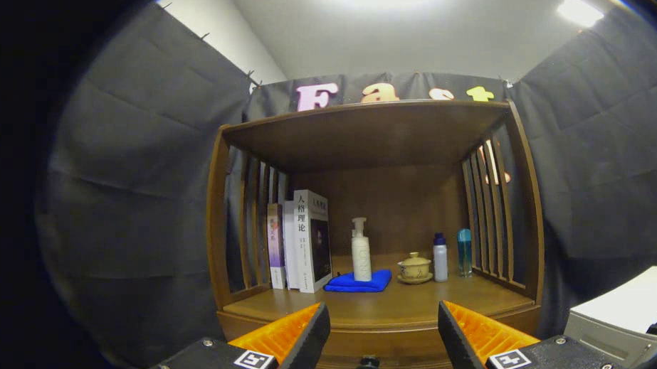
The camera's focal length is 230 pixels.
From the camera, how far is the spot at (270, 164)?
636 mm.
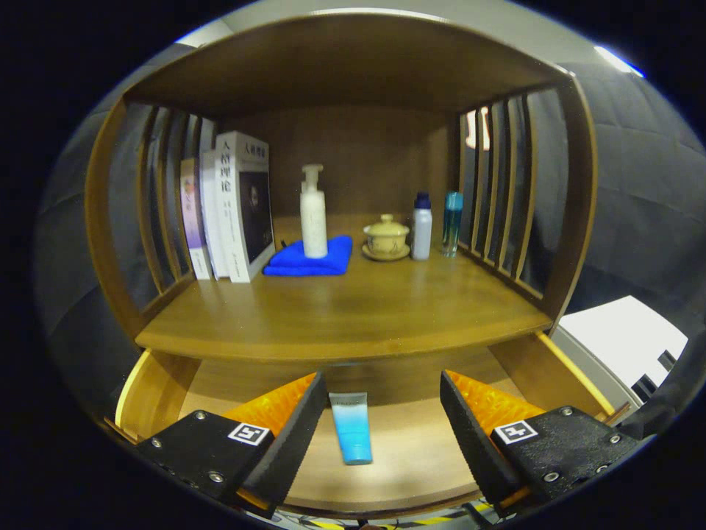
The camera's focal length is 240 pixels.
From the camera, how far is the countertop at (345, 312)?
279 mm.
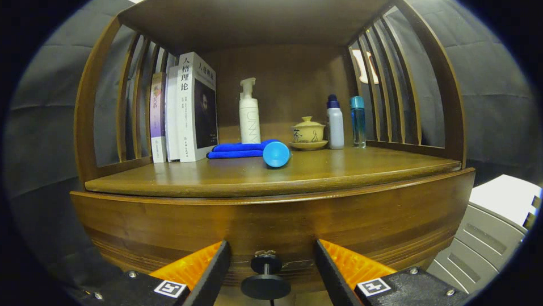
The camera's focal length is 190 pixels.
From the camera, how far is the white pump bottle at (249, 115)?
399 mm.
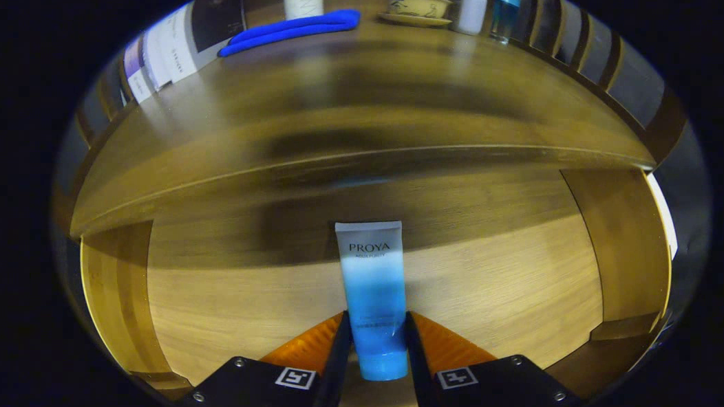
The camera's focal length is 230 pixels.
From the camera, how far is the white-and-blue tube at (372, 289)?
129 mm.
